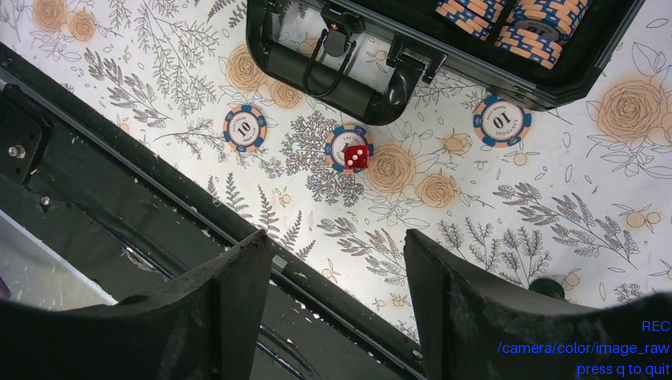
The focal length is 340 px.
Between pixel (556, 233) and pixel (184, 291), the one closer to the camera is pixel (184, 291).
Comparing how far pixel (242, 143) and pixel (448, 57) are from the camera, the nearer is pixel (448, 57).
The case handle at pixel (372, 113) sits 26 centimetres from the camera.
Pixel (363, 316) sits 30 centimetres from the camera.
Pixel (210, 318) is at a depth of 8 centimetres.
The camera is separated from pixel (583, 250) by 25 centimetres.
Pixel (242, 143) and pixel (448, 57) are 18 centimetres apart.
